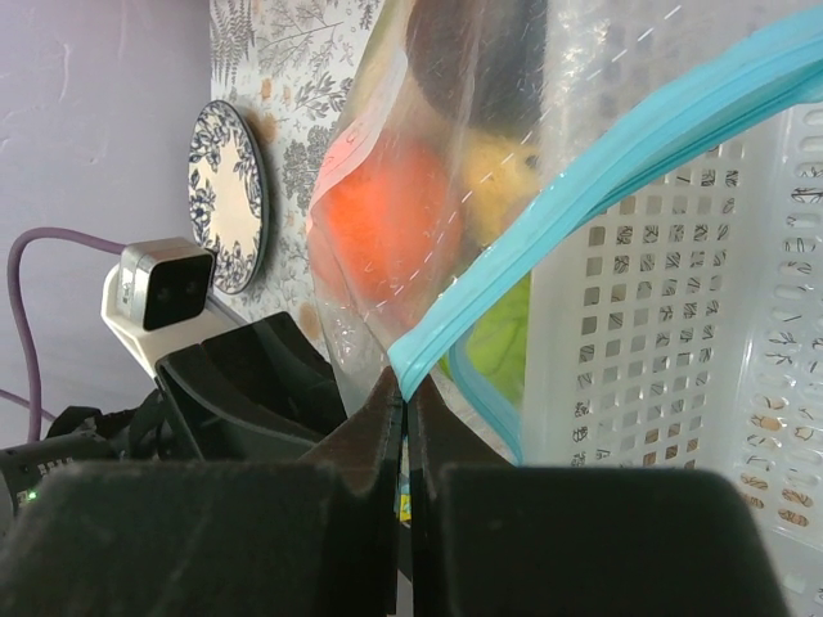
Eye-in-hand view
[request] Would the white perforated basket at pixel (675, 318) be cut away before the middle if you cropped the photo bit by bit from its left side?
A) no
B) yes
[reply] A) no
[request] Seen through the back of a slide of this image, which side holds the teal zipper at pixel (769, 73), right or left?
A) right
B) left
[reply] B) left
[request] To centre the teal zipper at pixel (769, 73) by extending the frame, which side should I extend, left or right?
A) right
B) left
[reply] A) right
